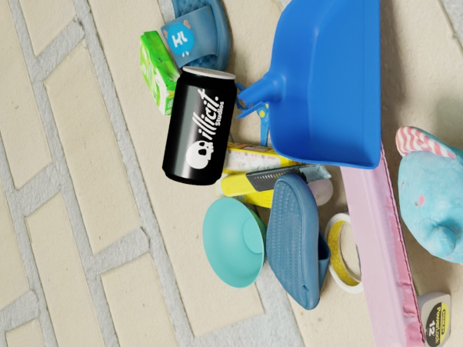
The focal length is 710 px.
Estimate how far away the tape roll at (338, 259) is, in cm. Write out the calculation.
Opposite edges: (336, 214), (351, 294)
Real size across the line of sight ≈ 9.6 cm
Size in the image = √((351 − 336)² + (294 − 214)²) = 81 px
Depth = focal length × real size ÷ size in the image = 710 × 9.6 ÷ 81 = 84.1 cm
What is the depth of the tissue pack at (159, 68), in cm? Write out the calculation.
Opposite edges: (140, 36), (172, 102)
Real size across the line of sight ≈ 10.8 cm
Size in the image = √((172 − 140)² + (102 − 36)²) = 73 px
Depth = focal length × real size ÷ size in the image = 710 × 10.8 ÷ 73 = 105.0 cm
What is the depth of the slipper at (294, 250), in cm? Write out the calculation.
Opposite edges: (299, 174), (299, 304)
Real size across the line of sight ≈ 15.8 cm
Size in the image = 304 − 174 = 130 px
Depth = focal length × real size ÷ size in the image = 710 × 15.8 ÷ 130 = 86.3 cm
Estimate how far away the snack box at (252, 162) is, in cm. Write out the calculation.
Opposite edges: (229, 142), (298, 164)
Real size across the line of sight ≈ 9.7 cm
Size in the image = √((298 − 229)² + (164 − 142)²) = 72 px
Depth = focal length × real size ÷ size in the image = 710 × 9.7 ÷ 72 = 95.7 cm
